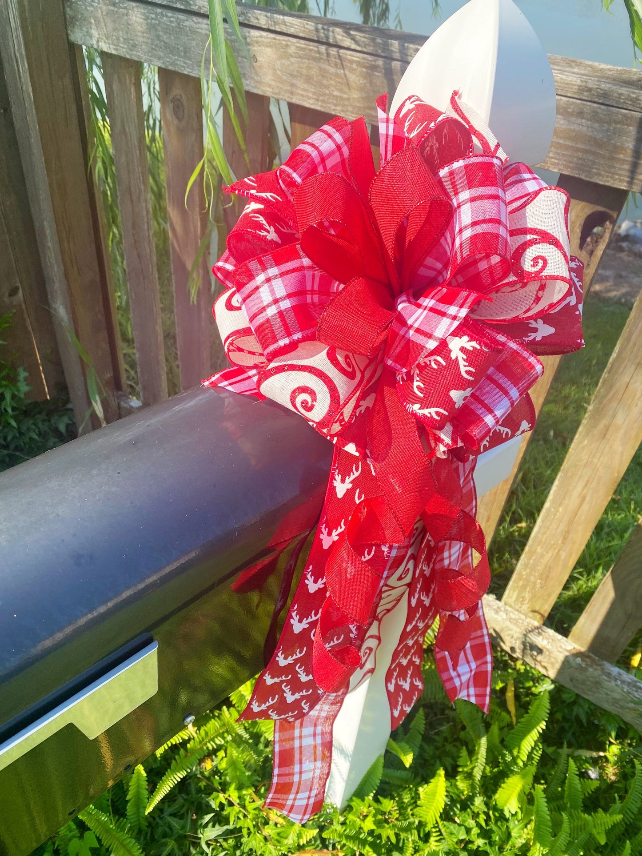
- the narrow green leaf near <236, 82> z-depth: 72cm
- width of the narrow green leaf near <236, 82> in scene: 1cm
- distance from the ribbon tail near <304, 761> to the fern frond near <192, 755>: 26cm
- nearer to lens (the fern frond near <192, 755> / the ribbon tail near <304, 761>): the ribbon tail
